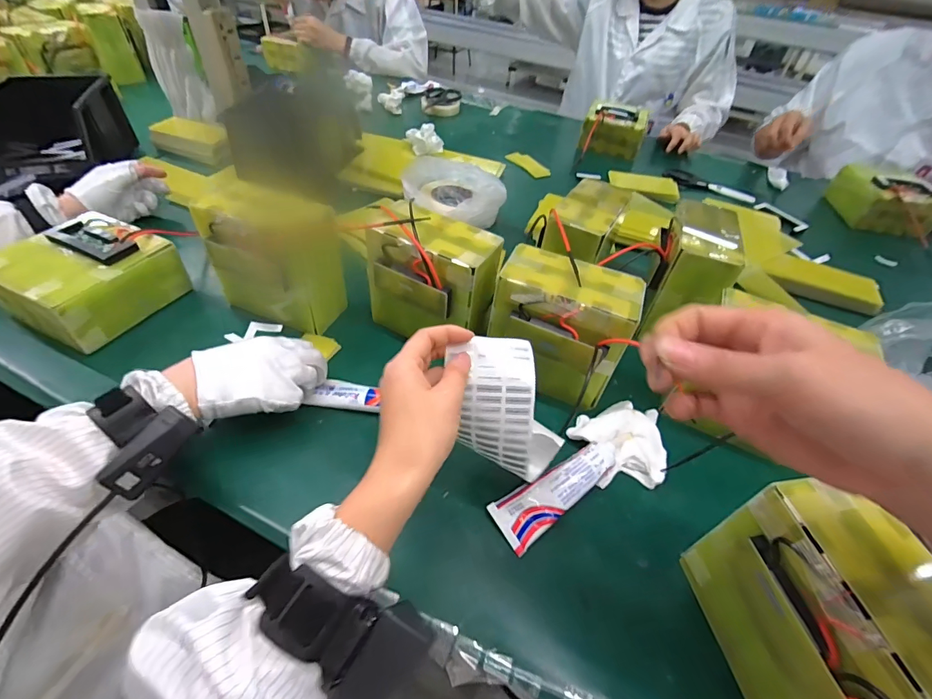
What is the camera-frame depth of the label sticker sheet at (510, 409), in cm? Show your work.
Edges: (476, 336), (526, 481)
True size parallel to the image plane ≈ 12.8 cm
Apparent size = √((526 − 476)² + (481 − 336)²) = 153 px
Focal length ≈ 420 px
Distance from the camera = focal length × true size / apparent size = 420 × 12.8 / 153 = 35.1 cm
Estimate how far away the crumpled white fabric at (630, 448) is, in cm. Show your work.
Edges: (566, 435), (661, 435)
True size parallel to the image plane ≈ 9.9 cm
Apparent size = 661 − 566 = 95 px
Distance from the camera = focal length × true size / apparent size = 420 × 9.9 / 95 = 43.8 cm
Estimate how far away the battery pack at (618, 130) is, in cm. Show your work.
Edges: (582, 124), (646, 135)
True size parallel to the image plane ≈ 15.2 cm
Apparent size = √((646 − 582)² + (135 − 124)²) = 65 px
Distance from the camera = focal length × true size / apparent size = 420 × 15.2 / 65 = 98.2 cm
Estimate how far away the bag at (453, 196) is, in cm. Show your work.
Edges: (404, 171), (503, 205)
True size parallel to the image plane ≈ 18.7 cm
Apparent size = √((503 − 404)² + (205 − 171)²) = 105 px
Distance from the camera = focal length × true size / apparent size = 420 × 18.7 / 105 = 74.8 cm
